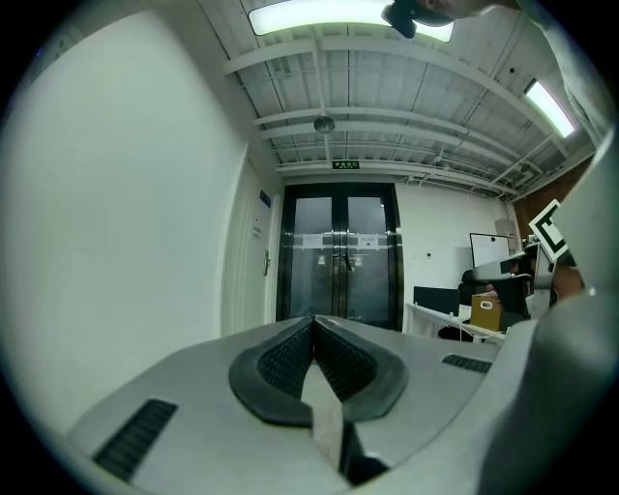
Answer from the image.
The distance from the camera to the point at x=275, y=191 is 209cm.
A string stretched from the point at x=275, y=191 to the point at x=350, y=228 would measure 129cm.
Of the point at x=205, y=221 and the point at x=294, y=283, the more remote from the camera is the point at x=294, y=283.
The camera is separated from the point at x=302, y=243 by 234cm.
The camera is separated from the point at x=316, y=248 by 228cm.
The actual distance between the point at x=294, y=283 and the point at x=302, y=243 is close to 66cm.
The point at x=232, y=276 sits 119cm from the camera.
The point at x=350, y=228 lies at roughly 224cm from the camera.
